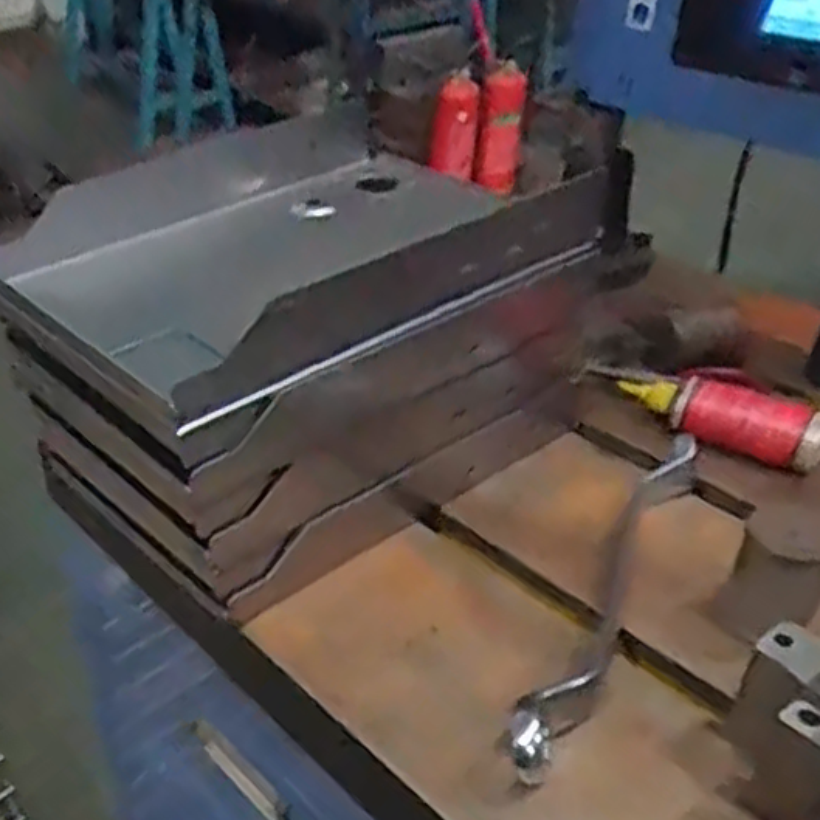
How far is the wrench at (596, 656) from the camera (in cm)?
52.1
